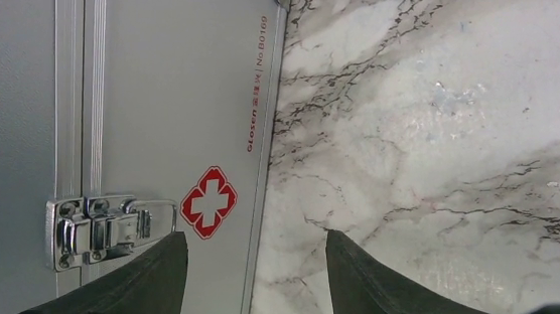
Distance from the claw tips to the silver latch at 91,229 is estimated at 7 cm.
